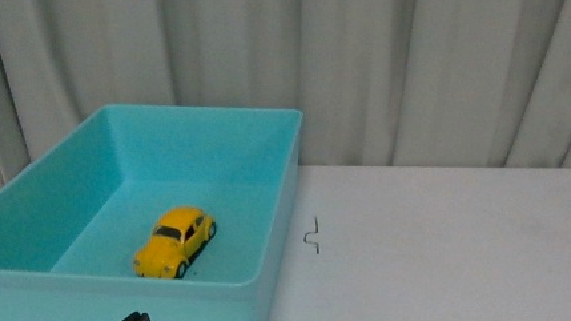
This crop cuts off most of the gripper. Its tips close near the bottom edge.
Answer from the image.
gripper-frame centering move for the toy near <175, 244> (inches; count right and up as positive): [-5.0, -7.6]
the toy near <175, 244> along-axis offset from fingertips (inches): 12.2
